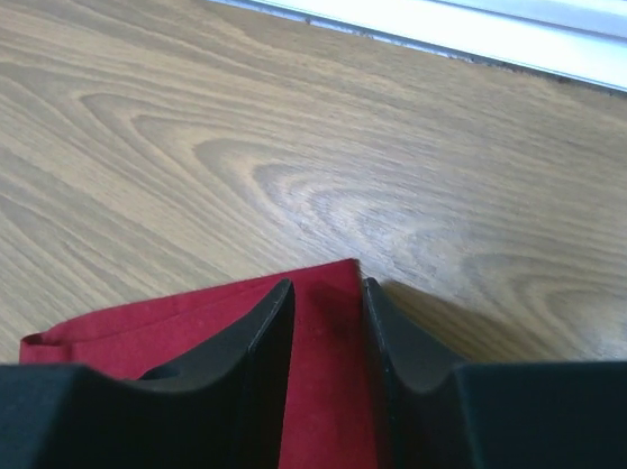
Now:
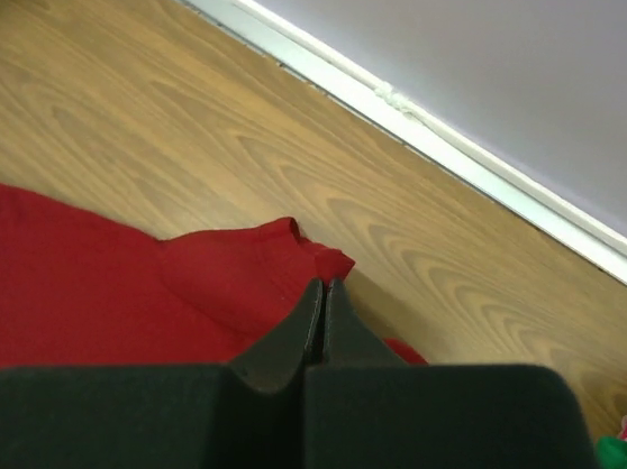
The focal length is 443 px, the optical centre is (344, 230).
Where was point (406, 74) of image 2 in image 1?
out of view
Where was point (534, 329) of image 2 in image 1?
[580, 286]
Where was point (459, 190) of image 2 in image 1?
[382, 55]
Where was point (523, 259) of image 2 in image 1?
[528, 147]
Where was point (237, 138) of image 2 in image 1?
[81, 100]
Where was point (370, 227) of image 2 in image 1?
[256, 171]
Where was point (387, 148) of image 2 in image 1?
[259, 32]
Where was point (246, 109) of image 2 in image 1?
[84, 55]
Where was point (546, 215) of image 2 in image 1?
[561, 41]
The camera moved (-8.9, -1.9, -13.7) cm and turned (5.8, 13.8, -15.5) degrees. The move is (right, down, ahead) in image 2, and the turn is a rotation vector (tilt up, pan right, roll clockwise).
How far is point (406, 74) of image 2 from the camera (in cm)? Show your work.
Match in image 1: out of view, so can't triangulate
Depth by eye ≈ 30.5 cm
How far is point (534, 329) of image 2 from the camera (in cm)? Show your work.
Match in image 1: (580, 286)
Lens distortion: small
Without the rotation = (580, 286) rotated by (-5.8, -13.8, 15.5) degrees = (434, 369)
Shift in x = 434 - 534 = -100 px
Pixels from centre = 434 - 344 = 90 px
Depth = (focal length × move right - pixels from centre × move ahead) / shift = (443 × (-8.9) - 90 × (-13.7)) / (-100) = (-3942.7 - (-1233)) / (-100) = -2709.7 / (-100) = 27.1 cm
